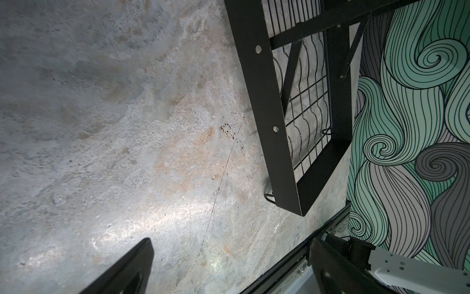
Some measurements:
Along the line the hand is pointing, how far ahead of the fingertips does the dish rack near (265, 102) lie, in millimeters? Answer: The dish rack near (265, 102) is 160 millimeters ahead.
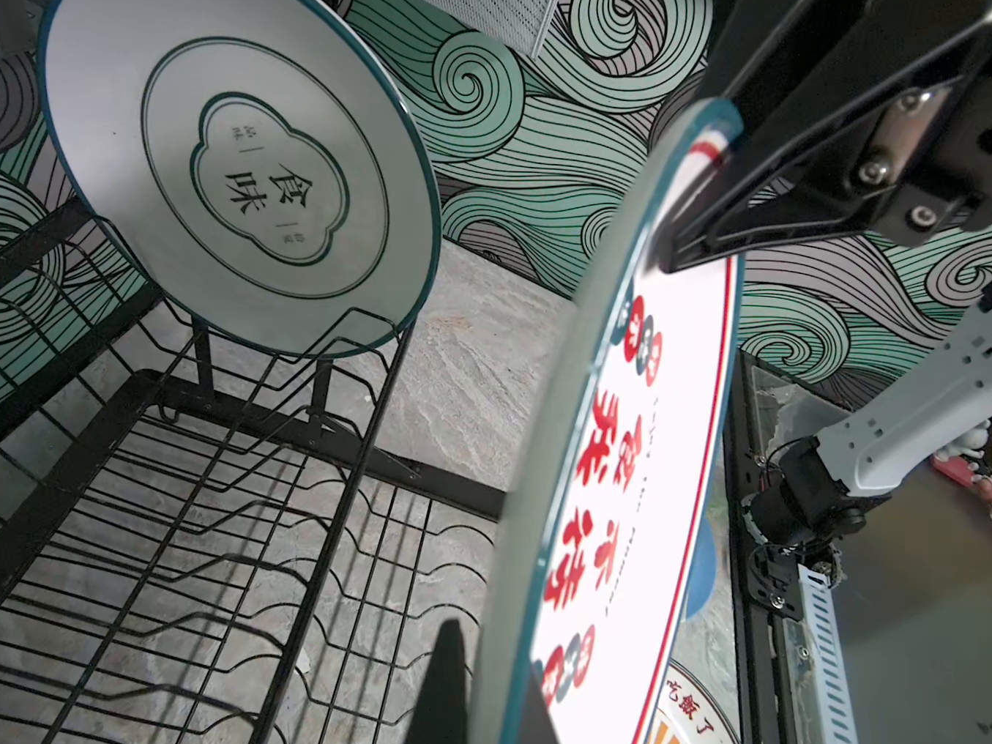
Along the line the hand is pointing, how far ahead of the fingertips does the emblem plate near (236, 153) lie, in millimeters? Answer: The emblem plate near (236, 153) is 205 millimeters ahead.
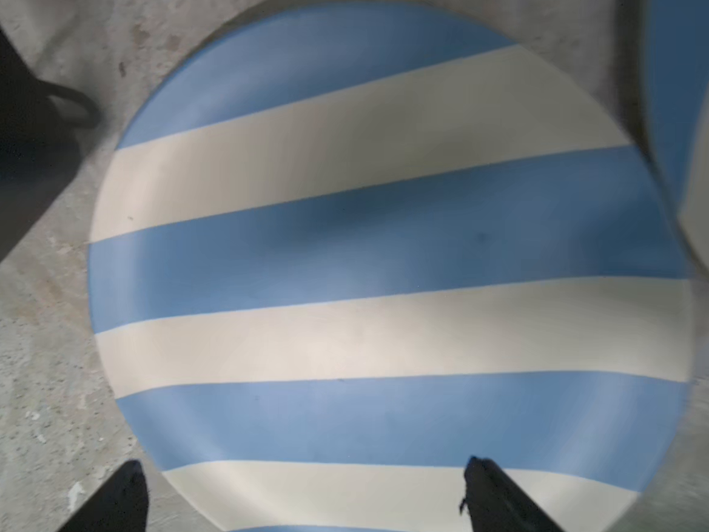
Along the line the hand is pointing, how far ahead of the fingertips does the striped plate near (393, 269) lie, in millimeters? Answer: The striped plate near (393, 269) is 62 millimeters ahead.
